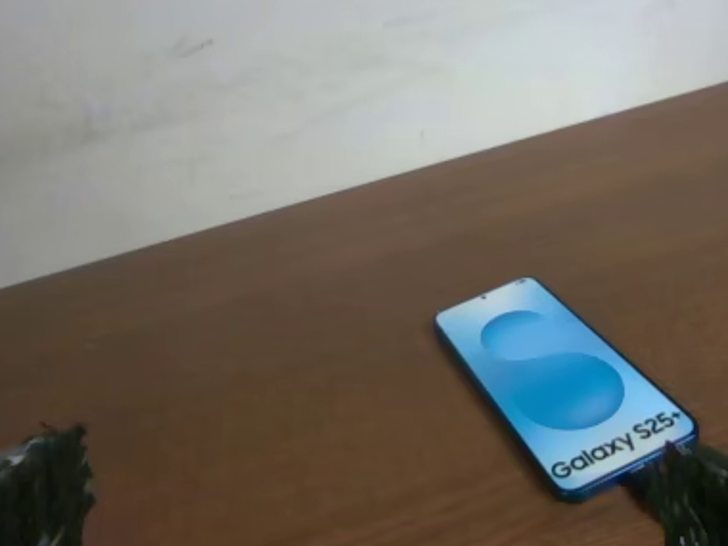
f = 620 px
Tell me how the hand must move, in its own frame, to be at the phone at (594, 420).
4.1in to the right; 5.4in down; 6.5in forward
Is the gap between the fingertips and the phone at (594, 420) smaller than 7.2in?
no
